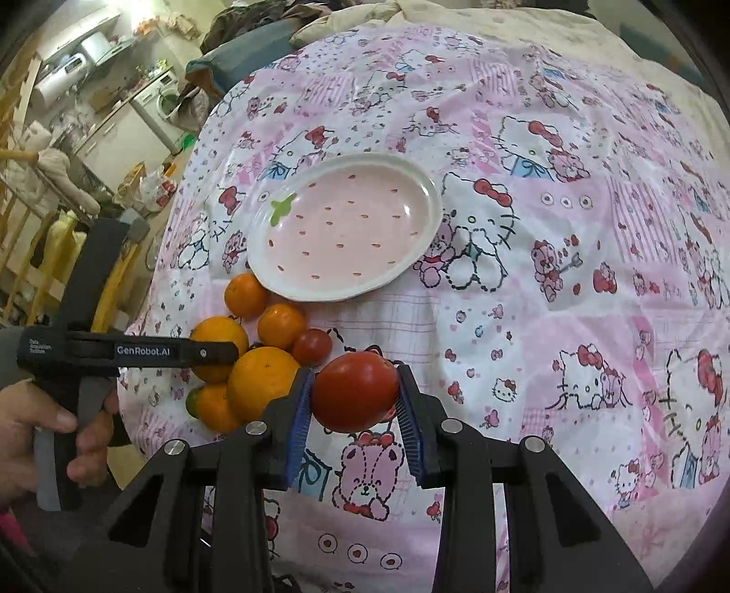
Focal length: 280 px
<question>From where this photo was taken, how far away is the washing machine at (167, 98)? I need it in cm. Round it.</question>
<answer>165 centimeters</answer>
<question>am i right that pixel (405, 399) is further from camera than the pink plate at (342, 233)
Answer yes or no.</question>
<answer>No</answer>
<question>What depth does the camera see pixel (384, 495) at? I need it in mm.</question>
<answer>152 millimeters</answer>
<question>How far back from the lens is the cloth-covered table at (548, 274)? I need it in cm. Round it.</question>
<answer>20 centimeters</answer>
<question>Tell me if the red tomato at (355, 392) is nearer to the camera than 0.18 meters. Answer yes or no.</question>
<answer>Yes</answer>
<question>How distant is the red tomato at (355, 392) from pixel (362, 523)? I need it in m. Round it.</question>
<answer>0.12 meters</answer>
